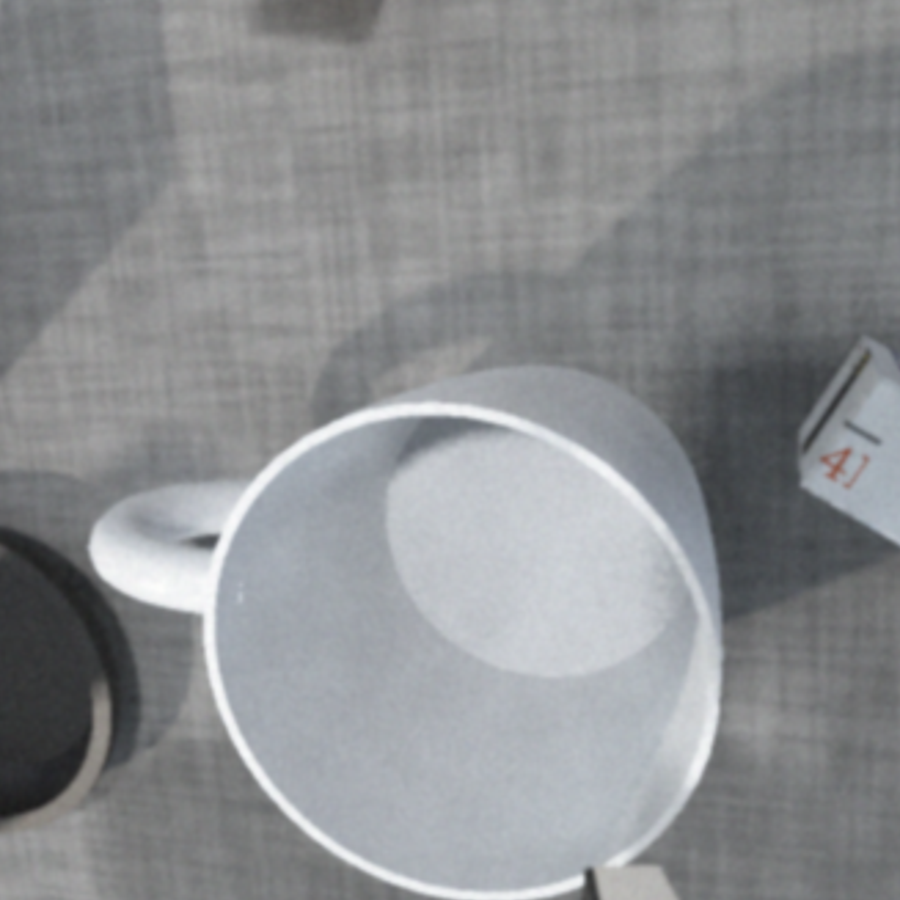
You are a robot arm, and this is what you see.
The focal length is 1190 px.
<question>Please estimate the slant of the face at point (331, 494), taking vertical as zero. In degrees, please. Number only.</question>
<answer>6</answer>
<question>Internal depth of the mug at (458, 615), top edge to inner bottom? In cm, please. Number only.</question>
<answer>6</answer>
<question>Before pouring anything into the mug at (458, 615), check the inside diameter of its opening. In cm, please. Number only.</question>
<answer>7</answer>
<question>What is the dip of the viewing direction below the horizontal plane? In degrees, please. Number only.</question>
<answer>69</answer>
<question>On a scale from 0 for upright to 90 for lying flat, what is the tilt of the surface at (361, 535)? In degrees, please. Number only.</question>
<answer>8</answer>
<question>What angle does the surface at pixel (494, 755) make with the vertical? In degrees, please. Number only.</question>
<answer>6</answer>
